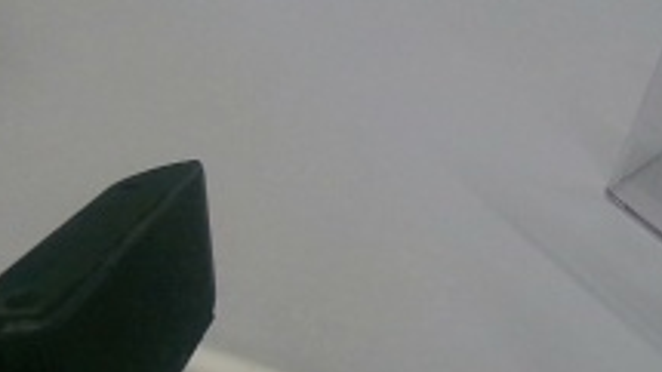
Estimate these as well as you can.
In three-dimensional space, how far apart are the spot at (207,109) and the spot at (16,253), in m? about 0.097 metres
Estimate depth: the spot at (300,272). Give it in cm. about 24.0 centimetres
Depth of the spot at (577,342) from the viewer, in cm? about 22.3 centimetres
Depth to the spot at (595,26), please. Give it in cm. about 37.3 centimetres
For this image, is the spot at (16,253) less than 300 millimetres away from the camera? yes
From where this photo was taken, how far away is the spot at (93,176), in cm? about 26.8 centimetres
